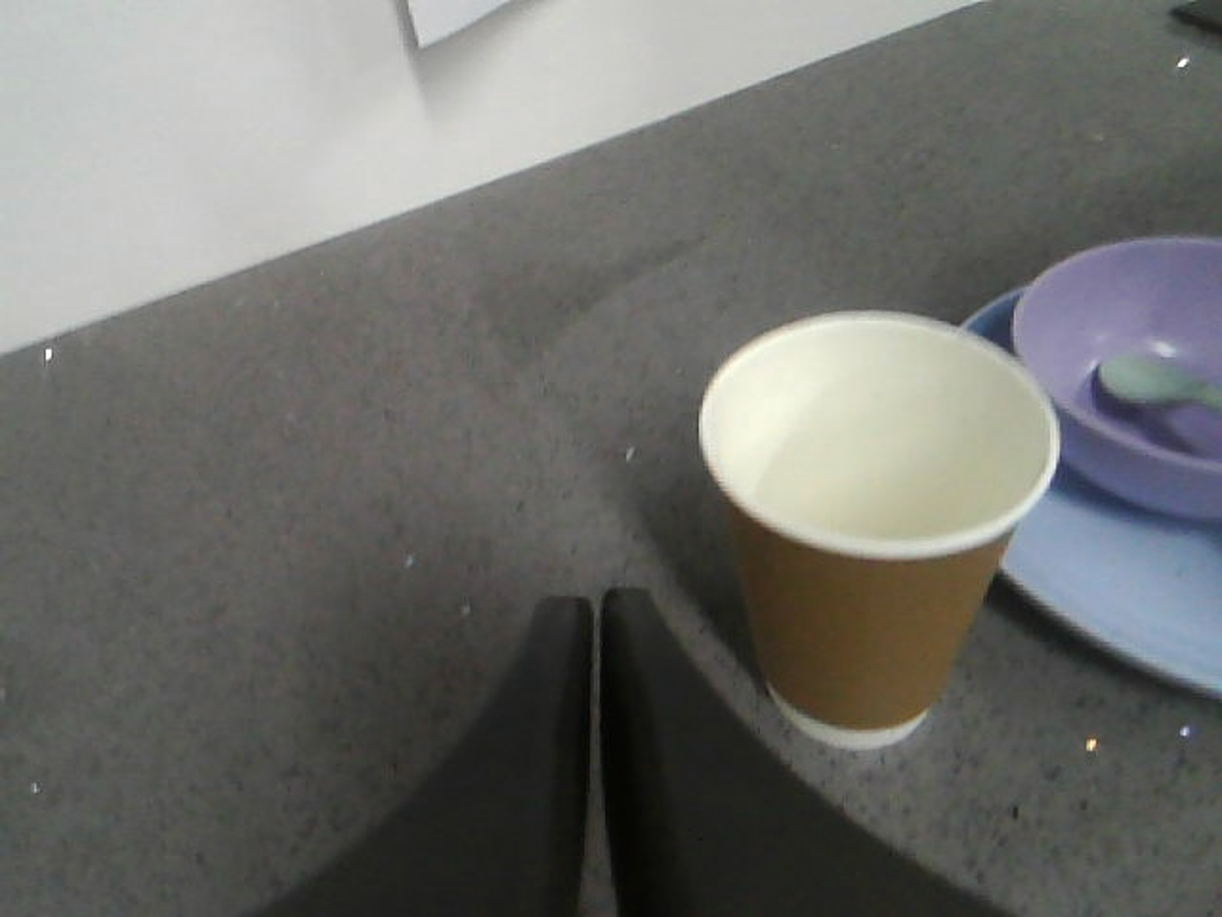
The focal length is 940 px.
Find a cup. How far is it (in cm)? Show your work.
Pixel: (869, 518)
Endpoints: (760, 663), (937, 322)
Apparent span = √((937 - 760)² + (663 - 322)²) = 384 px
Physical span ≈ 11.8 cm
Distance from the camera = focal length × physical span / apparent span = 940 × 11.8 / 384 = 28.9 cm
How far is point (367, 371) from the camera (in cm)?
47.6
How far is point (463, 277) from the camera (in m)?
0.52
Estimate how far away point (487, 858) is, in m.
0.06
